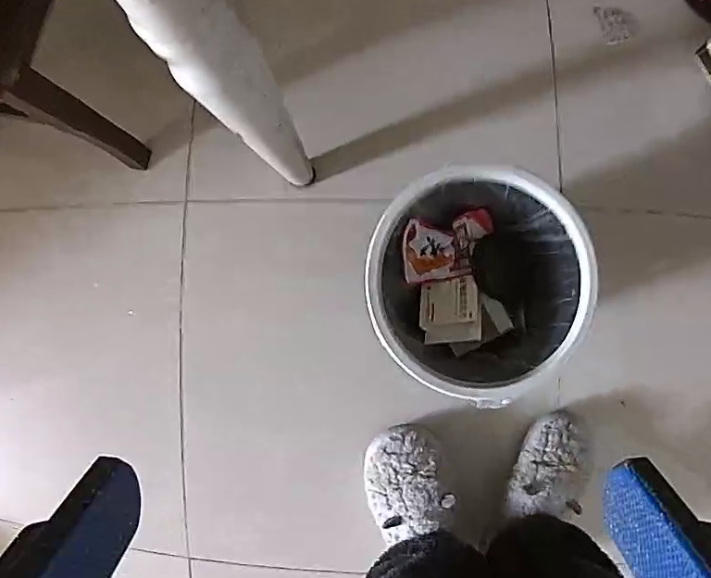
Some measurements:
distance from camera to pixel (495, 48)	87.1 centimeters
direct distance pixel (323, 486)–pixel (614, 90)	81.4 centimeters
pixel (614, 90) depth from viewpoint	85.6 centimeters
